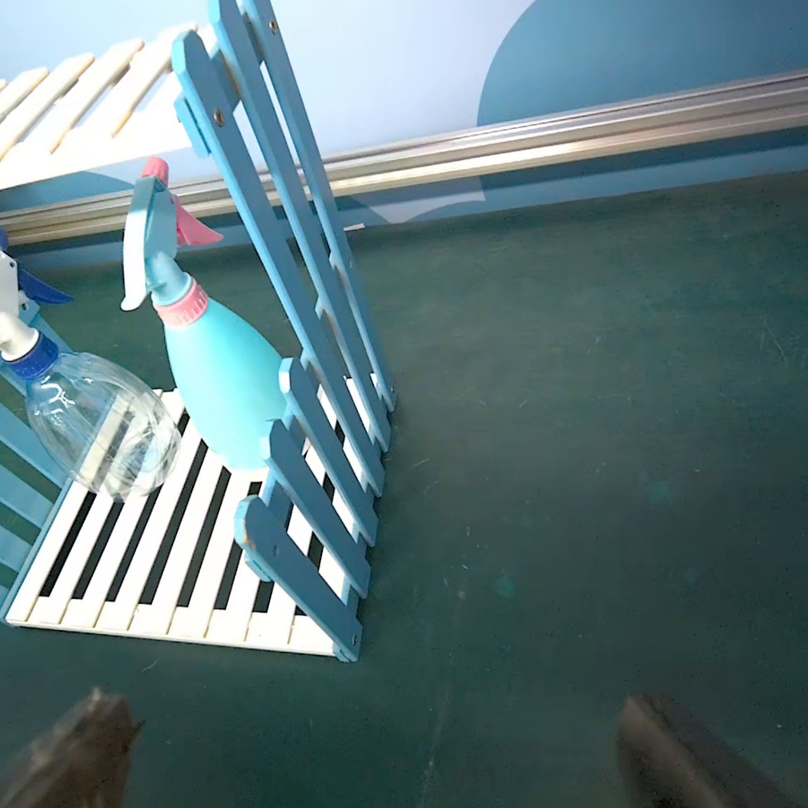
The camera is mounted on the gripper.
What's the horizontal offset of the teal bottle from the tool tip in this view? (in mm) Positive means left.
+99
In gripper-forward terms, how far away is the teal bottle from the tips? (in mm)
291
